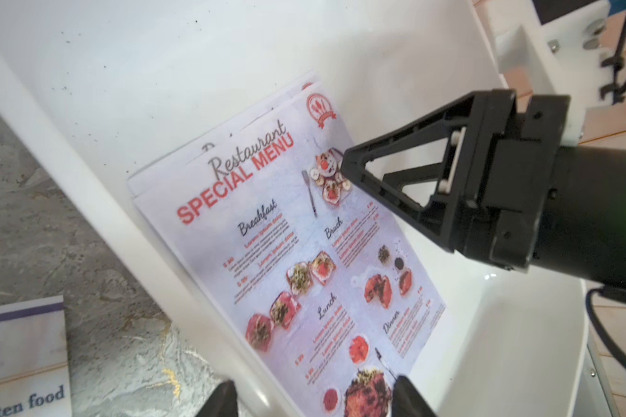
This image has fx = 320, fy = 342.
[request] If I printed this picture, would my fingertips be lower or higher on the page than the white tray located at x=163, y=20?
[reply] Lower
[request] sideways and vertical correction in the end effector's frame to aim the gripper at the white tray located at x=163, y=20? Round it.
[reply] Left: 8 cm and up: 10 cm
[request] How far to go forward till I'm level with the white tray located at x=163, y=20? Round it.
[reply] About 12 cm
